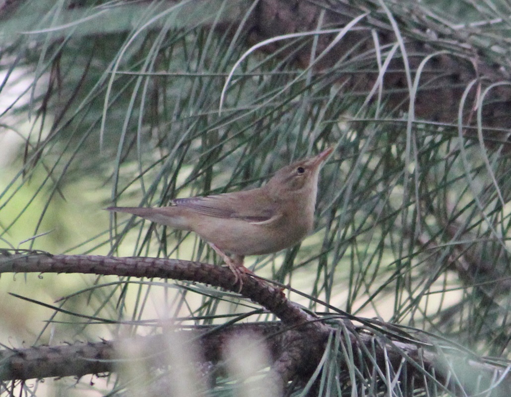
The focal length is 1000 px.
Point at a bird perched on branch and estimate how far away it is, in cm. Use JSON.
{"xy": [248, 213], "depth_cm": 57.3}
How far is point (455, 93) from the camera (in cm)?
47.9
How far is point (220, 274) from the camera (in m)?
0.39
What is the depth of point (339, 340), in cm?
39.6
